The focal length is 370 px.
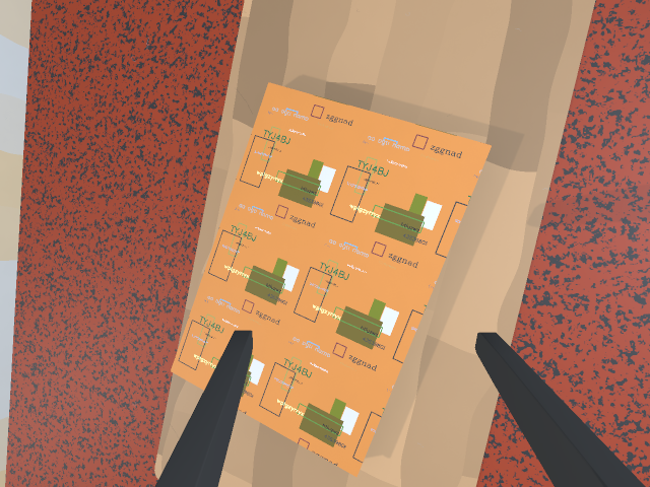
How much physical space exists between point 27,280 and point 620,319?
42.8cm

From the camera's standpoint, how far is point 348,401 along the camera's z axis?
0.222 m

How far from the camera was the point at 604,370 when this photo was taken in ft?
0.660

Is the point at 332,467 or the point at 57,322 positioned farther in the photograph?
the point at 57,322

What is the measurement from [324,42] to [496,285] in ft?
0.615

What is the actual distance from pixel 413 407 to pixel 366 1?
0.256m

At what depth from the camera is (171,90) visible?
275mm

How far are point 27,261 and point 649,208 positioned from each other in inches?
17.41

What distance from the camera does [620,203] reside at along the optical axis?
19.9cm

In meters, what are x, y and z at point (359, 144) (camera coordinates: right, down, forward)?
(0.020, -0.059, 0.221)

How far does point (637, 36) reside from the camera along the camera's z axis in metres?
0.198

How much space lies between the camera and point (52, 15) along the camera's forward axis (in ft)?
1.008

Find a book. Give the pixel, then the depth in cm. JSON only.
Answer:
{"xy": [328, 265], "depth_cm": 22.6}

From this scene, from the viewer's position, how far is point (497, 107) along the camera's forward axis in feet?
0.704

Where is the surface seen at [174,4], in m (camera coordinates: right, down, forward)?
(-0.113, -0.179, 0.275)

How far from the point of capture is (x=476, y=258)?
21.7 centimetres
